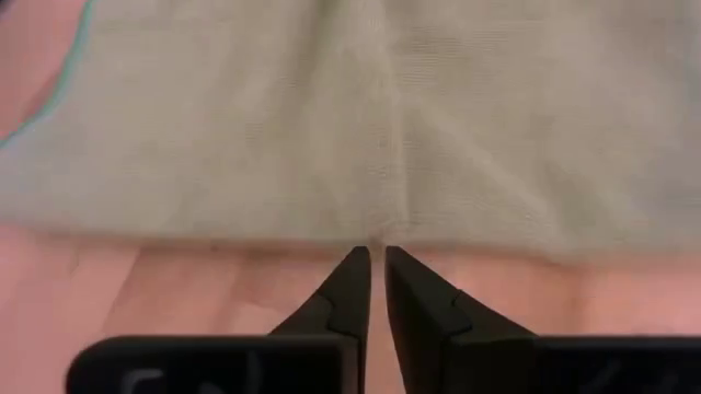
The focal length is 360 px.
Q: Compared with point 543,344, is point 464,198 closer to the camera? Return a boolean.
A: False
Q: Please report the distance between the lens and point 506,46. (in mm) Digits only.
A: 159
Q: Give me the direct distance from point 506,46 to point 101,333. (in mm) Digits only.
A: 203
